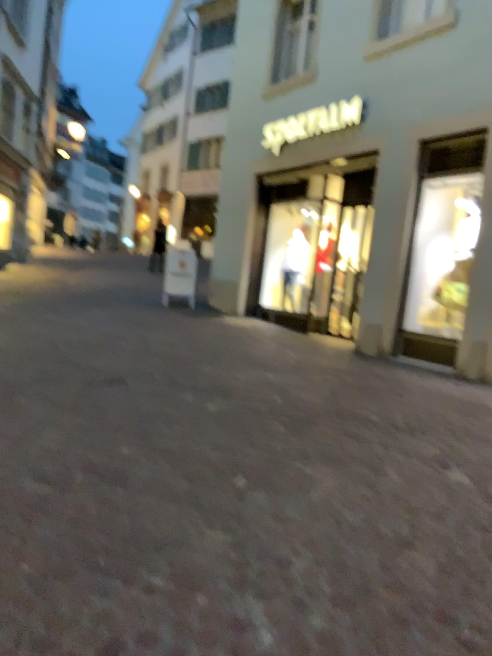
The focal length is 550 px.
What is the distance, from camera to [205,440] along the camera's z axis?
3.46m

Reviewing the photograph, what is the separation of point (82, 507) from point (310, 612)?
3.94 ft

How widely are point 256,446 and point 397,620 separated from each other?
5.30 ft

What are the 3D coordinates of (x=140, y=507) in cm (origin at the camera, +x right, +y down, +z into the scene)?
(-49, 88, 260)

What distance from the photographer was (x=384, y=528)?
250cm

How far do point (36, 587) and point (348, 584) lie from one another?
1.15 m

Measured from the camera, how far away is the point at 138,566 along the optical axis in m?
2.13

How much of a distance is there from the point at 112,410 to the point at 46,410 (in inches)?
18.5

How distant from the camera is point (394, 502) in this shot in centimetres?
274

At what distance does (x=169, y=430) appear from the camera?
3604mm

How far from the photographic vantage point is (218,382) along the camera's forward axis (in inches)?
185

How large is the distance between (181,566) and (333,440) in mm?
1627

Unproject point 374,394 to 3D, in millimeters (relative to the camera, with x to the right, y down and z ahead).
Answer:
(1088, 622, 4629)

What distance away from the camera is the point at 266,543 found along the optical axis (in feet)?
7.62

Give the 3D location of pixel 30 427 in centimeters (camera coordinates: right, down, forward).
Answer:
(-140, 70, 357)

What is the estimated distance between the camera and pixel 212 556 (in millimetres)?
2211

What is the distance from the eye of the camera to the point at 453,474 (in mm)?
3092
